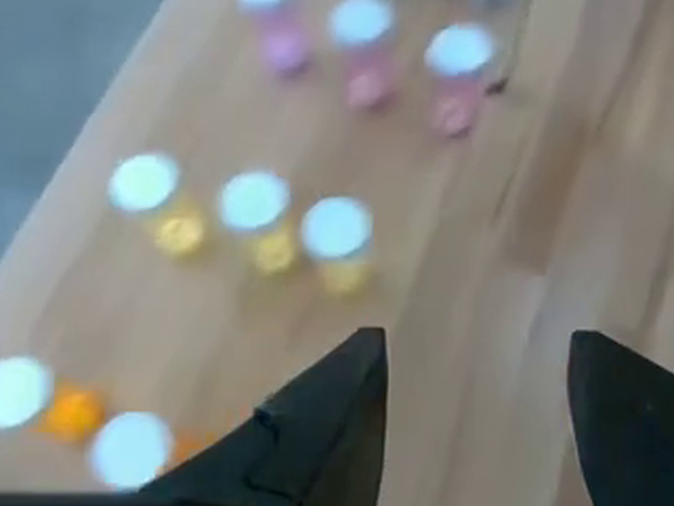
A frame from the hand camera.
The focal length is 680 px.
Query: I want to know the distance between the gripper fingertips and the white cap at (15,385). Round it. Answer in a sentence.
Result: The gap from the gripper tips to the white cap at (15,385) is around 22cm.
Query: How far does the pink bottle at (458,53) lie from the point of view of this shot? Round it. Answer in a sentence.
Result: The pink bottle at (458,53) lies at roughly 31cm from the camera.
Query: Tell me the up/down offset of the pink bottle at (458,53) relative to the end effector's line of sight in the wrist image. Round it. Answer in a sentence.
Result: The up/down offset of the pink bottle at (458,53) from the tool axis, in the end effector's frame, is 3cm up.
